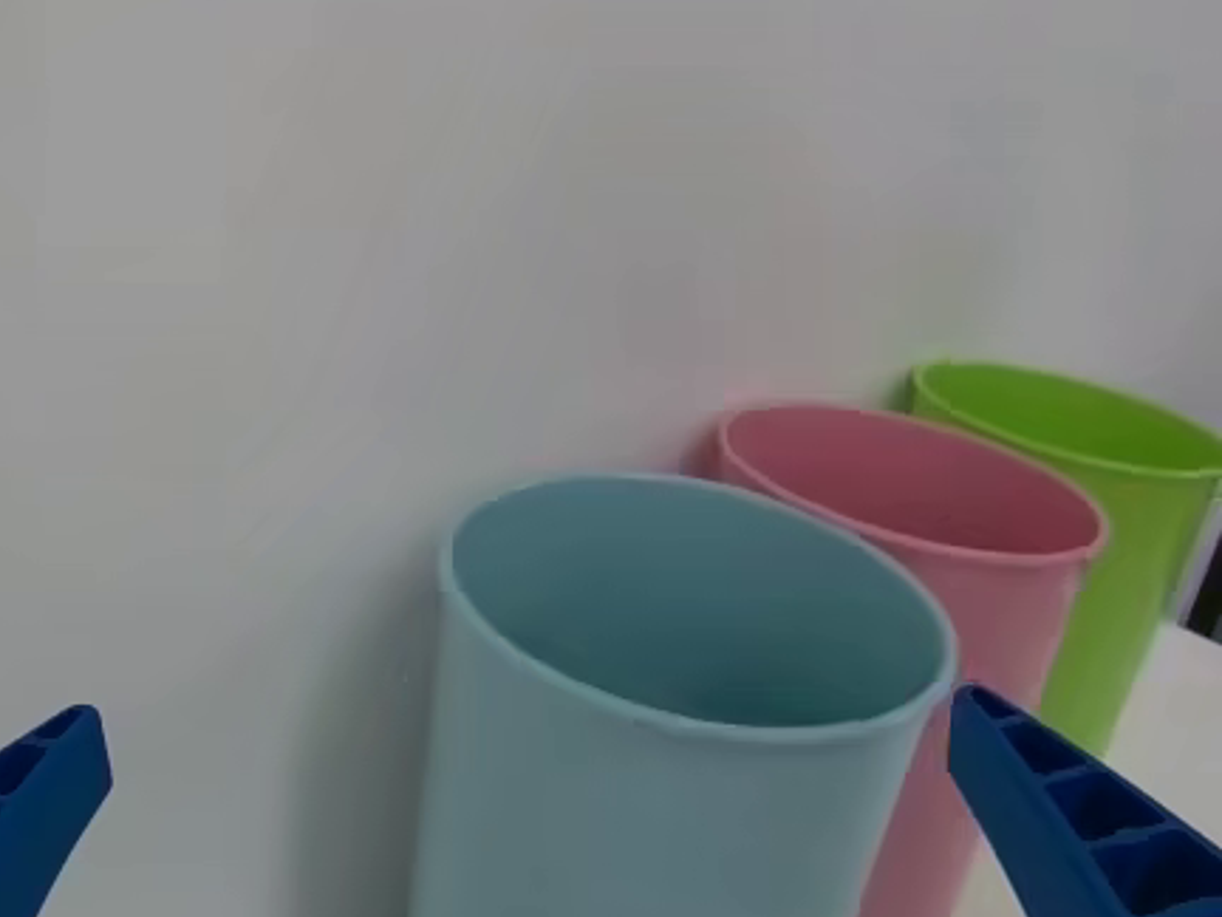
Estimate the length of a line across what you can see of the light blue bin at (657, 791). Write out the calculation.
Real size ~ 13.6 cm
Edges: (420, 855), (857, 892)
Size in pixels = sqrt((857 - 420)**2 + (892 - 855)**2) = 439 px
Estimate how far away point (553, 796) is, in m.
0.304
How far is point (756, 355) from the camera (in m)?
0.513
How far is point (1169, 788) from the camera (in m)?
0.669
